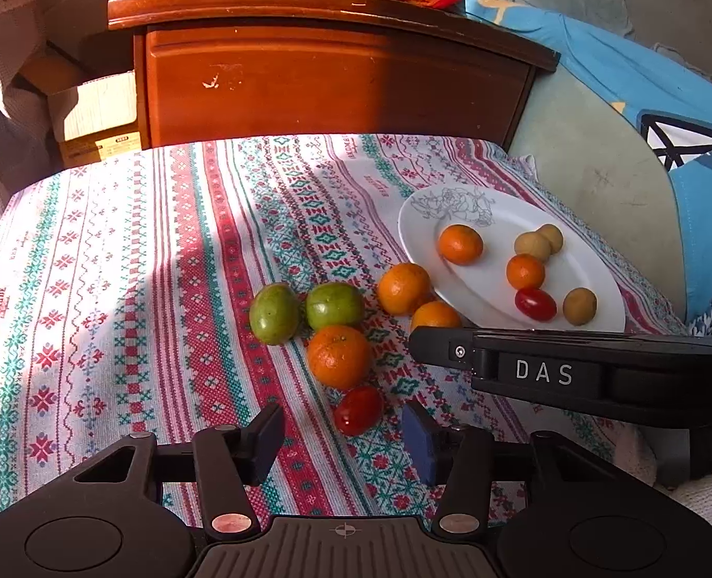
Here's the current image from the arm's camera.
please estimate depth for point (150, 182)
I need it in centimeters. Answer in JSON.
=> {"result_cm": 29.4}
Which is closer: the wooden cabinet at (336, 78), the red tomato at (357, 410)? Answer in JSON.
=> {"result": "red tomato"}
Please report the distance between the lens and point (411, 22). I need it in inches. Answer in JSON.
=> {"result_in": 12.3}
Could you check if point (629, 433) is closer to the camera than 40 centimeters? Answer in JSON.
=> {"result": true}
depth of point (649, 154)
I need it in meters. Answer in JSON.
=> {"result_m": 0.299}
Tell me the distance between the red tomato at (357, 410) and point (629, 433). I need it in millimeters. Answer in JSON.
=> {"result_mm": 181}
